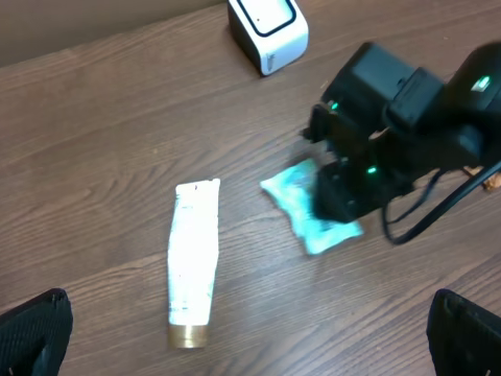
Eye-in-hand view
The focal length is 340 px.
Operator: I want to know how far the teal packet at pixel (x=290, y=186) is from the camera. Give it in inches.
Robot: roughly 19.6 in
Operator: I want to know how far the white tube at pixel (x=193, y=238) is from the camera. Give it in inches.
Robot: roughly 17.6 in
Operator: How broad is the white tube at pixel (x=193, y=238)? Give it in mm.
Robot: roughly 62 mm
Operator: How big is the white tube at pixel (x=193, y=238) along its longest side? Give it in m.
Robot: roughly 0.213 m
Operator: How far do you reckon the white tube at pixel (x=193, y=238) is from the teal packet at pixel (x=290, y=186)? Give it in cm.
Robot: roughly 15.9 cm
